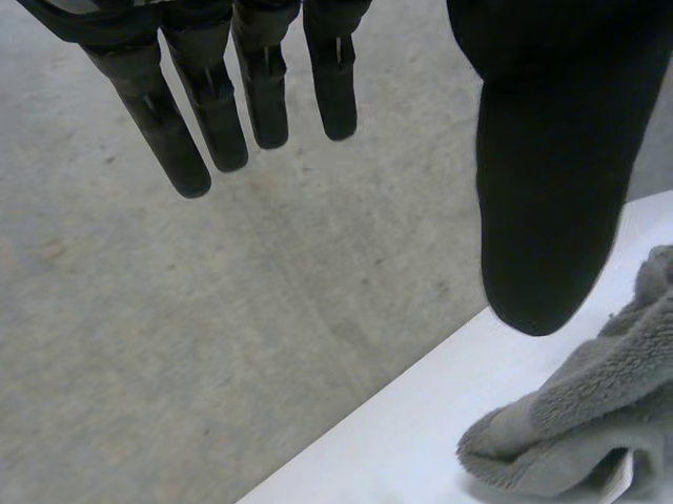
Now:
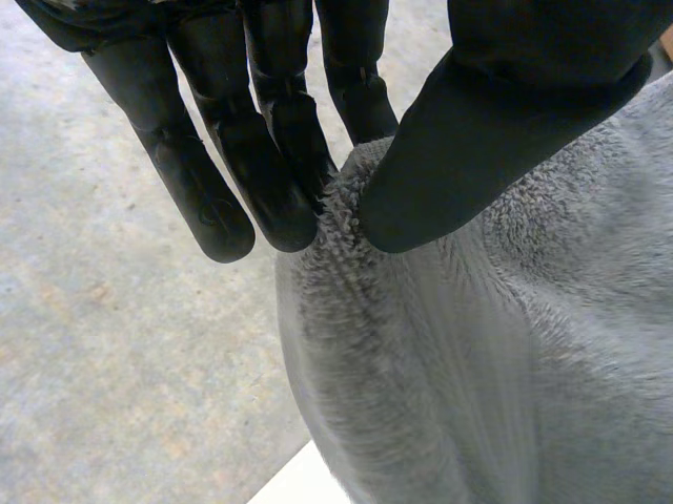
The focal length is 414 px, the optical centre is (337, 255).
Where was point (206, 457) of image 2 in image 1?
[150, 468]
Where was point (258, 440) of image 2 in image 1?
[217, 456]
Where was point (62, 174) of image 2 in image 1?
[38, 115]
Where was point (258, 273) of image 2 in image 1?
[245, 254]
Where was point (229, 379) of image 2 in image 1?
[193, 375]
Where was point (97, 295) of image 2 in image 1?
[52, 253]
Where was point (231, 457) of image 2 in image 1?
[182, 473]
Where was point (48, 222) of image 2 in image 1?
[12, 164]
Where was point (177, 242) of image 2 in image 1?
[154, 206]
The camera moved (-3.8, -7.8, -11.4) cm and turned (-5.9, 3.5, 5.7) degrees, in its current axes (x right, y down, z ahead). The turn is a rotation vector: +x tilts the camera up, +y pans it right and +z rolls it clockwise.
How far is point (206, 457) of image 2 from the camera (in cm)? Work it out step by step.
Match in image 1: (150, 468)
Lens distortion: small
Without the rotation = (150, 468) rotated by (5.9, -3.5, -5.7) degrees = (149, 440)
Parallax in x = 149 - 206 = -57 px
Pixels from centre = 149 - 337 = -188 px
Depth = (focal length × move right - pixels from centre × move ahead) / parallax = (414 × (-3.8) - (-188) × (-11.4)) / (-57) = (-1573.2 - 2143.2) / (-57) = -3716.4 / (-57) = 65.2 cm
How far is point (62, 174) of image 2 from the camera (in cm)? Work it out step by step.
Match in image 1: (38, 115)
Lens distortion: small
Without the rotation = (38, 115) rotated by (5.9, -3.5, -5.7) degrees = (-31, 92)
Parallax in x = -31 - 62 = -93 px
Pixels from centre = -31 - 337 = -368 px
Depth = (focal length × move right - pixels from centre × move ahead) / parallax = (414 × (-3.8) - (-368) × (-11.4)) / (-93) = (-1573.2 - 4195.2) / (-93) = -5768.4 / (-93) = 62.0 cm
